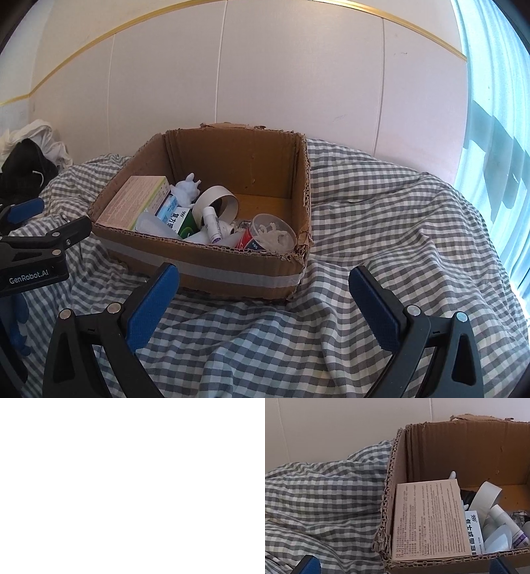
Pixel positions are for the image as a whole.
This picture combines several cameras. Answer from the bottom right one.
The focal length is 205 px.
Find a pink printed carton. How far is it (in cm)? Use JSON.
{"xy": [429, 519], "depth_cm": 20.3}
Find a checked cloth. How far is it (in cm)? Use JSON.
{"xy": [333, 511], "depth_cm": 37.4}
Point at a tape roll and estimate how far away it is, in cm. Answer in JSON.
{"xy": [484, 497], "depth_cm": 28.2}
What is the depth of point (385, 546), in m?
0.174
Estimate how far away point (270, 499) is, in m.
0.370
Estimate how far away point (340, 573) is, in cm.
27.4
